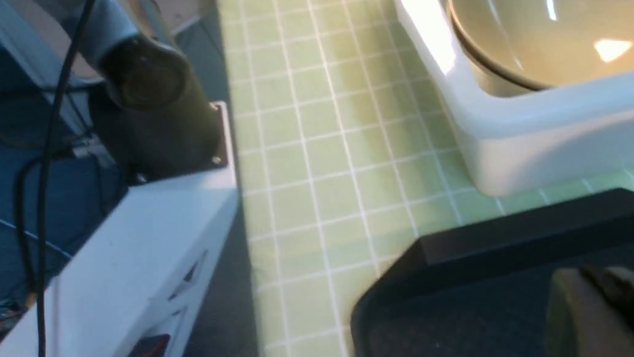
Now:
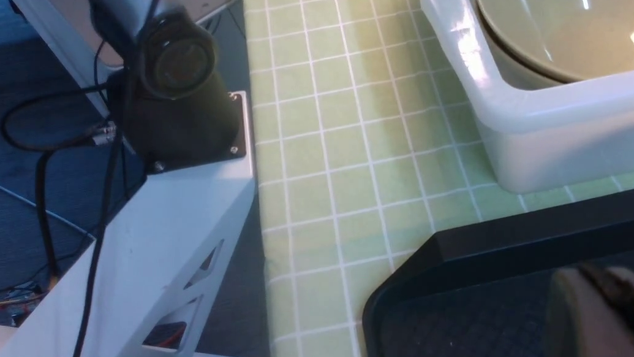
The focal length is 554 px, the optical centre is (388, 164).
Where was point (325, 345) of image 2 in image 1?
[314, 350]
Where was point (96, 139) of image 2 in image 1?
[76, 151]
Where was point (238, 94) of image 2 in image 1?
[218, 104]
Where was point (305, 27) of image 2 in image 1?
[282, 38]
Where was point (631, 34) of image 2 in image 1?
[595, 44]
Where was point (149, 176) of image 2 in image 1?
[130, 187]
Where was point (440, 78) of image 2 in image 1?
[416, 87]
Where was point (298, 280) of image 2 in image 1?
[285, 287]
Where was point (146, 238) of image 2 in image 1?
[129, 251]
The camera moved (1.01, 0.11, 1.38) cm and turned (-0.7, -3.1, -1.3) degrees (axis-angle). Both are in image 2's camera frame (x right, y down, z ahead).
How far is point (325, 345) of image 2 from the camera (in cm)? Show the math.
Match in image 1: (314, 350)
Lens distortion: small
With the camera's turn undone = (314, 350) rotated by (0.7, 3.1, 1.3) degrees = (340, 340)
Parallax in x = 340 - 325 = 15 px
Pixels from centre = 340 - 388 = -48 px
Depth = (focal length × move right - pixels from centre × move ahead) / parallax = (554 × 1.01 - (-48) × 1.38) / 15 = (559.54 - (-66.24)) / 15 = 625.78 / 15 = 41.7 cm
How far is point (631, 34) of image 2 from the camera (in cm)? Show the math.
Match in image 1: (595, 44)
Lens distortion: small
With the camera's turn undone = (595, 44) rotated by (0.7, 3.1, 1.3) degrees = (633, 39)
Parallax in y = 39 - 34 = 5 px, too small to triangulate
Depth by eye ≈ 53.4 cm
